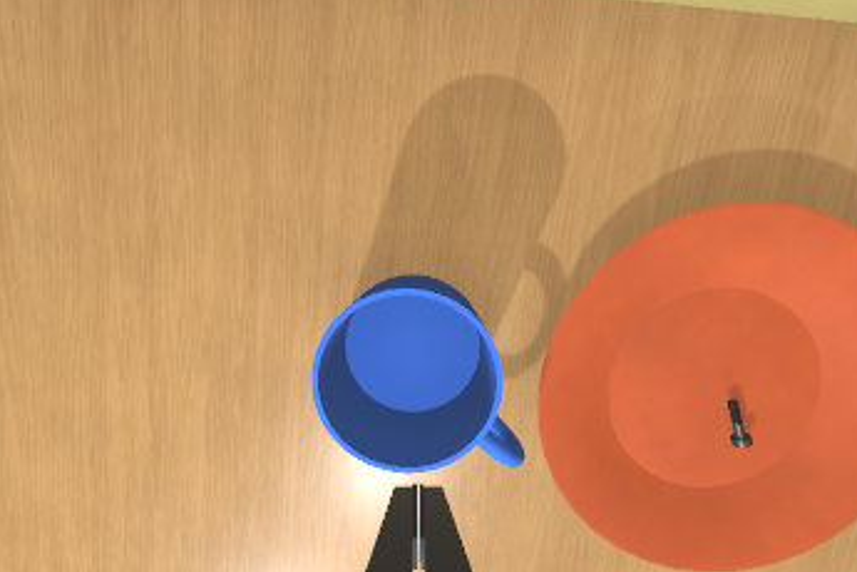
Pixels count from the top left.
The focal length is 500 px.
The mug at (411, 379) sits 6.8 inches from the gripper's fingertips.
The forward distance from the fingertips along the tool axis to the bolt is 6.2 inches.
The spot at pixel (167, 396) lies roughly 9.7 inches from the fingertips.
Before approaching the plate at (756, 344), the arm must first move 8.2 inches right and 0.2 inches up.
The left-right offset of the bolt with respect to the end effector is 7.8 inches right.
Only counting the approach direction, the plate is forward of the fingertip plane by 6.6 inches.
